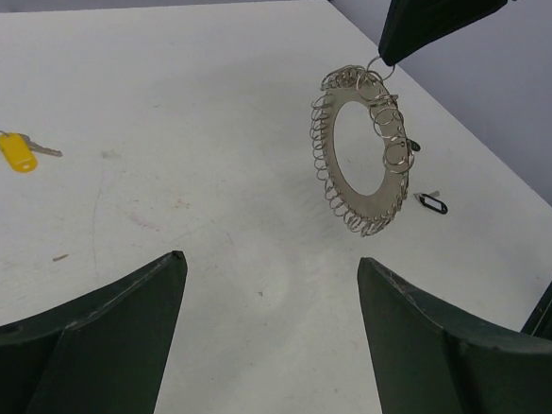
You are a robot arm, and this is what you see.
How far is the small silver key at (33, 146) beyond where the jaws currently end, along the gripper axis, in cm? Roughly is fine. 21 centimeters
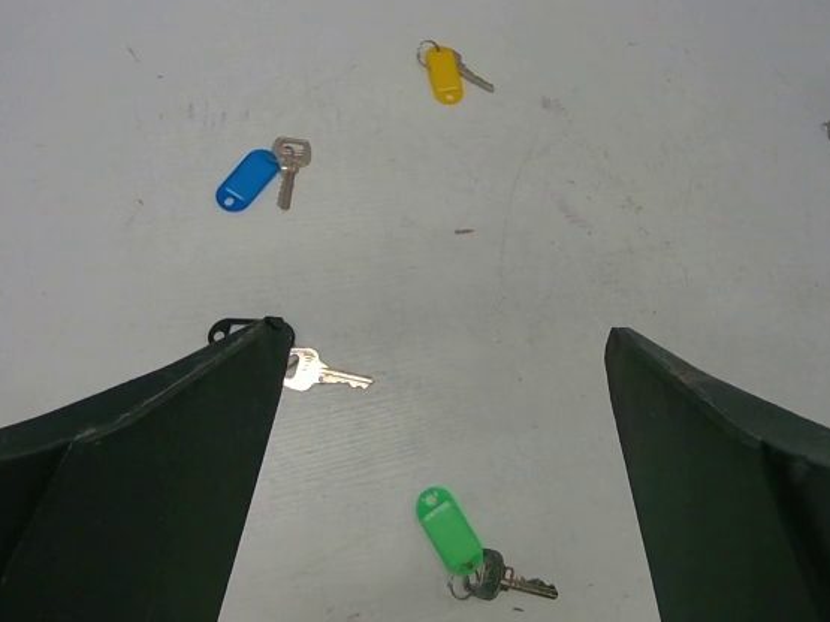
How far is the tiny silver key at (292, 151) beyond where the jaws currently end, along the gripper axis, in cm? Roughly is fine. 22 centimeters
